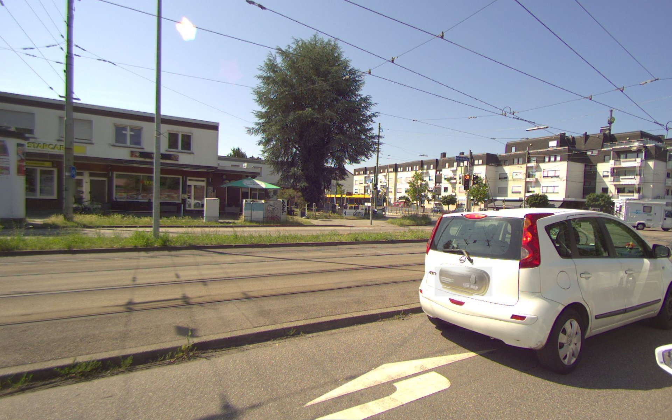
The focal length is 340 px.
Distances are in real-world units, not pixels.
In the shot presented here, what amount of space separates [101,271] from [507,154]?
75.4m

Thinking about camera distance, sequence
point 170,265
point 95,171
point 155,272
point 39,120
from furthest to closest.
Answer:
1. point 95,171
2. point 39,120
3. point 170,265
4. point 155,272

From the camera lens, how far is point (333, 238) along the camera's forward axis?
41.2 ft

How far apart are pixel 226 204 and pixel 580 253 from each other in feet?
97.1

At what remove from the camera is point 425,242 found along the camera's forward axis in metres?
4.26

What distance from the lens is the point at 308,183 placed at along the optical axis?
124 feet

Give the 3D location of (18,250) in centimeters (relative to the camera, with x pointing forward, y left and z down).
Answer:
(795, 739, 83)

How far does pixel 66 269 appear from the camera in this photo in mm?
6669

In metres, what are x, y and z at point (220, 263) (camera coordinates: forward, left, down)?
(7.78, 2.66, 1.11)

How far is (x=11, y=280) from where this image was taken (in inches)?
224

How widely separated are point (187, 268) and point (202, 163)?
20947 millimetres

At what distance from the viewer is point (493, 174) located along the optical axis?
73.5 meters

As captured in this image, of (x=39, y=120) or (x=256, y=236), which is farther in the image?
(x=39, y=120)

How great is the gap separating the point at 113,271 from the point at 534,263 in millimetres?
7040

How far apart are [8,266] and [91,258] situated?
1.37m

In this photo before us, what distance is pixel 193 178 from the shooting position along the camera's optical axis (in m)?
32.3

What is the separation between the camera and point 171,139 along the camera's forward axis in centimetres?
2886

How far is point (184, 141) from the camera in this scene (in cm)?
2950

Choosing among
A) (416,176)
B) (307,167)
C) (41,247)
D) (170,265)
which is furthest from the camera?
(416,176)

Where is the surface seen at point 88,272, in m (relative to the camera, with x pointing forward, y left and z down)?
(6.41, 4.65, 1.08)

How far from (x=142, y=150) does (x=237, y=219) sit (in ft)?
29.6

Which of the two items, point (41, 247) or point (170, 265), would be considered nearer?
point (170, 265)

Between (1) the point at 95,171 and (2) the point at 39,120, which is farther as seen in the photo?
(1) the point at 95,171
